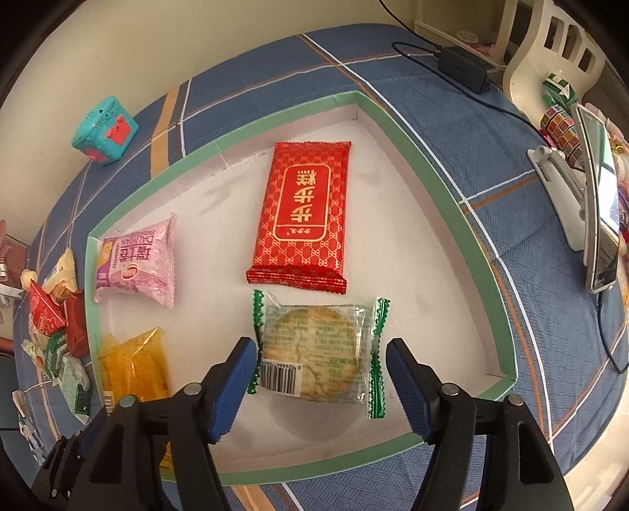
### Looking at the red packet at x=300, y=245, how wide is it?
53 millimeters

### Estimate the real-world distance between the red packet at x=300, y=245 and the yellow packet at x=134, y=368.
135 millimeters

